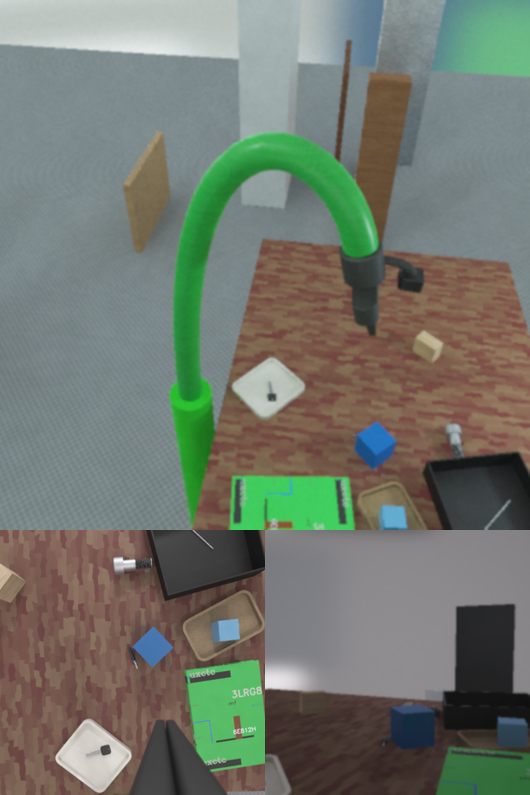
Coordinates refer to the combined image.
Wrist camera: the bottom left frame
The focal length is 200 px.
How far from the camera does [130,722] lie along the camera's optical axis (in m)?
0.435

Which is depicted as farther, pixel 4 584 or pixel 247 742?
pixel 247 742

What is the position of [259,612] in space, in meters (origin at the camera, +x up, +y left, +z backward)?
(0.100, -0.257, -0.399)

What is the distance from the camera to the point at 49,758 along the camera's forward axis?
0.446 metres

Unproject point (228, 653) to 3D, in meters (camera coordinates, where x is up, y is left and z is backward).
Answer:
(0.018, -0.201, -0.420)

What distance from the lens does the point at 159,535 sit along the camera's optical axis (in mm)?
406

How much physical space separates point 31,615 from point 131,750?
351mm

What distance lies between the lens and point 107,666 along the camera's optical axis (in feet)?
1.408

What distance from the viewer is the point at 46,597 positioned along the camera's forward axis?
0.424 m

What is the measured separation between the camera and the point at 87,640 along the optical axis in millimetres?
427

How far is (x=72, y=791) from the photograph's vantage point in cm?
44.9

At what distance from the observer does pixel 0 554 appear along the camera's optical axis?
1.381 ft

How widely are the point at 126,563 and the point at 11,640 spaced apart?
0.280 metres

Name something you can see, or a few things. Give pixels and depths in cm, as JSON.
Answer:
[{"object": "tray", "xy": [222, 611], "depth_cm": 41.1}, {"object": "plug", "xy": [132, 656], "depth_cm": 41.9}, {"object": "key", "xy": [101, 751], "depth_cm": 43.5}, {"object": "cube", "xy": [152, 647], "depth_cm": 37.1}, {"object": "book", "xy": [228, 715], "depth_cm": 41.1}, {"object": "bolt", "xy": [130, 564], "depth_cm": 39.0}]

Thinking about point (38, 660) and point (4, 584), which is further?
point (38, 660)

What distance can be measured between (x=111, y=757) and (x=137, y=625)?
28.5 centimetres

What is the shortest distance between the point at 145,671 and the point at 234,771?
0.294 meters
